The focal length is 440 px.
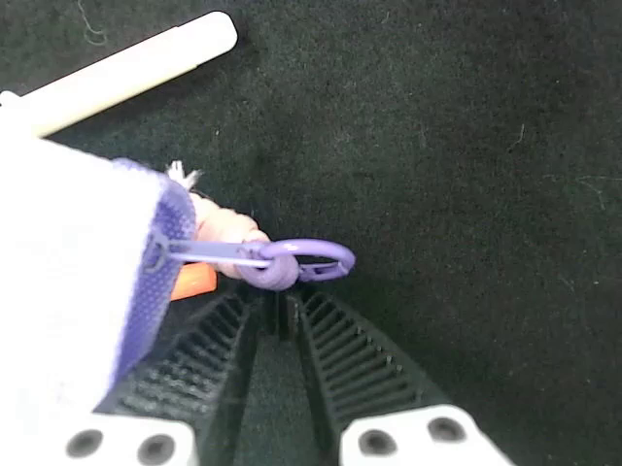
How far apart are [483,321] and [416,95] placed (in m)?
0.074

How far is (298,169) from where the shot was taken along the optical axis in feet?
0.462

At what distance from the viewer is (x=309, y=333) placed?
11.0cm

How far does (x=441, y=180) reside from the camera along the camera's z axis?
14.0 centimetres

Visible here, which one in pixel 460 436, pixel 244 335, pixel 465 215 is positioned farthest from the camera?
pixel 465 215

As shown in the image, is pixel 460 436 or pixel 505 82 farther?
pixel 505 82

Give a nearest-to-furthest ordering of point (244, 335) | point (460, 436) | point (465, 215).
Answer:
point (460, 436) < point (244, 335) < point (465, 215)

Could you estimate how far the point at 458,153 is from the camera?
0.140 m

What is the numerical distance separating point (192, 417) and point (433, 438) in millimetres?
43

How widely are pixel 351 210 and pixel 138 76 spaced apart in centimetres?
7.8

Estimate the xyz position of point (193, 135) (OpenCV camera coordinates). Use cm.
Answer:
(-3.6, -2.9, 14.2)

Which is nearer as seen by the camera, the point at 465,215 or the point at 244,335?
the point at 244,335

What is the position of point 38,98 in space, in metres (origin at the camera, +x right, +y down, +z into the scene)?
(-0.082, -0.039, 0.136)

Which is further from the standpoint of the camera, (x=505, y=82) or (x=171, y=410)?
(x=505, y=82)

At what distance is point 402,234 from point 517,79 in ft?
0.201

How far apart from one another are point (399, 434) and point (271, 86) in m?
0.108

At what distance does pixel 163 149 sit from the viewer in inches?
5.60

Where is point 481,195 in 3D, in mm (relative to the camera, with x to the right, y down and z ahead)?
(55, -10, 139)

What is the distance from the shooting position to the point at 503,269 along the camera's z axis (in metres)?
0.138

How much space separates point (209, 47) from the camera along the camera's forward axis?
0.138m

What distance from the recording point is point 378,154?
0.141m

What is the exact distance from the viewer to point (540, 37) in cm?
14.1

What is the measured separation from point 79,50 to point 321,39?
7.8 cm
